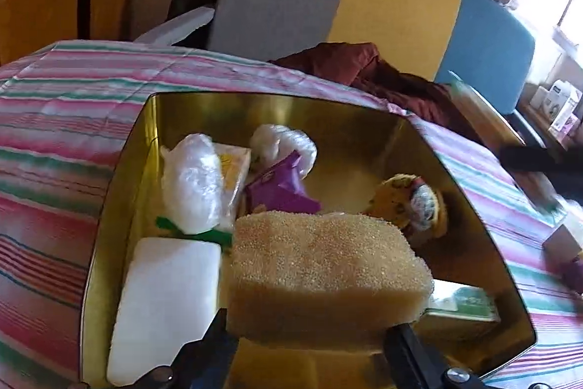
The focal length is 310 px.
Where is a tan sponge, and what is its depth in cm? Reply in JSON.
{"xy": [320, 273], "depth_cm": 9.8}
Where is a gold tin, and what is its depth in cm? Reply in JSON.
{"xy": [266, 98], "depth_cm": 27.9}
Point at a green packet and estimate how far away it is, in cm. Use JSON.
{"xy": [460, 308], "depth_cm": 18.4}
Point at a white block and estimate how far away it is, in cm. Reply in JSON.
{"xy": [166, 297], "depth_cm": 15.7}
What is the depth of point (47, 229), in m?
0.18
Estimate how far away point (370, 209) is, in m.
0.26
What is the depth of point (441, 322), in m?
0.18
